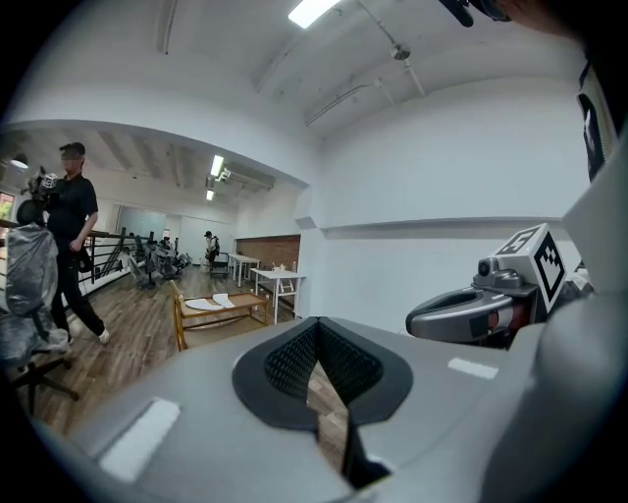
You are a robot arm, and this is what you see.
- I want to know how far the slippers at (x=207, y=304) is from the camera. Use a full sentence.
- From the viewpoint of this photo, the slippers at (x=207, y=304) is 0.83 m away.
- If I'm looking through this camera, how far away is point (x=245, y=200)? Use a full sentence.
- Relative to the camera, point (x=245, y=200) sits at a depth of 5.52 m.
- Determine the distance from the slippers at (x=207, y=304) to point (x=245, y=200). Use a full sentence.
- Measured point to point, the slippers at (x=207, y=304) and point (x=245, y=200) are 5.62 m apart.
